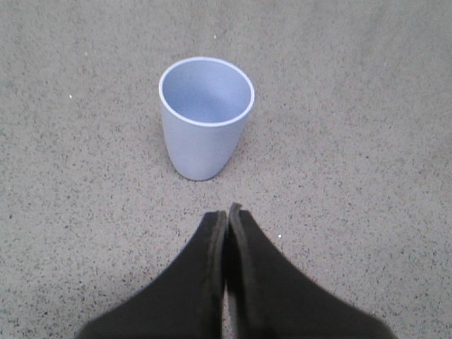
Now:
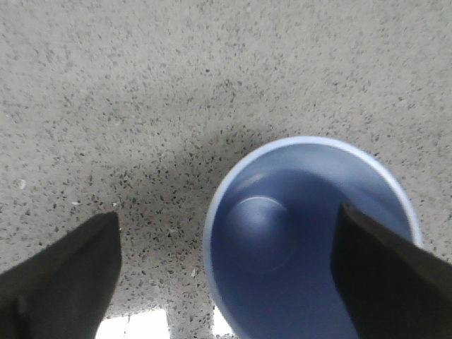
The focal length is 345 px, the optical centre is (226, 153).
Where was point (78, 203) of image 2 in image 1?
[88, 136]
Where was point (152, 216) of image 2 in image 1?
[133, 146]
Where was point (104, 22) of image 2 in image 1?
[117, 58]
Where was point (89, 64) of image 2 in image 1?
[105, 75]
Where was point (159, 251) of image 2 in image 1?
[135, 163]
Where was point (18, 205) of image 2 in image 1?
[52, 134]
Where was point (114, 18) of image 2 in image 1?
[122, 57]
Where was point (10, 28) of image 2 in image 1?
[63, 57]
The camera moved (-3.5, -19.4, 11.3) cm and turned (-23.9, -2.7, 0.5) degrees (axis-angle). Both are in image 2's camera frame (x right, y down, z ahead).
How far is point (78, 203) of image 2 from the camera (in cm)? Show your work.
Same point in image 1: (88, 136)
Lens distortion: small
With the camera's turn undone = (88, 136) rotated by (23.9, 2.7, -0.5) degrees = (91, -17)
Parallax in y = -17 − 203 = -220 px
Pixels from centre = -17 − 153 = -170 px
Depth = (focal length × move down − pixels from centre × move ahead) / parallax = (345 × (-19.4) − (-170) × 11.3) / (-220) = (-6693 − (-1921)) / (-220) = -4772 / (-220) = 21.7 cm
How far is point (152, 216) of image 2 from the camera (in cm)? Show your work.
Same point in image 1: (133, 146)
Lens distortion: small
With the camera's turn undone = (133, 146) rotated by (23.9, 2.7, -0.5) degrees = (141, -6)
Parallax in y = -6 − 216 = -222 px
Pixels from centre = -6 − 153 = -159 px
Depth = (focal length × move down − pixels from centre × move ahead) / parallax = (345 × (-19.4) − (-159) × 11.3) / (-222) = (-6693 − (-1796.7)) / (-222) = -4896.3 / (-222) = 22.1 cm
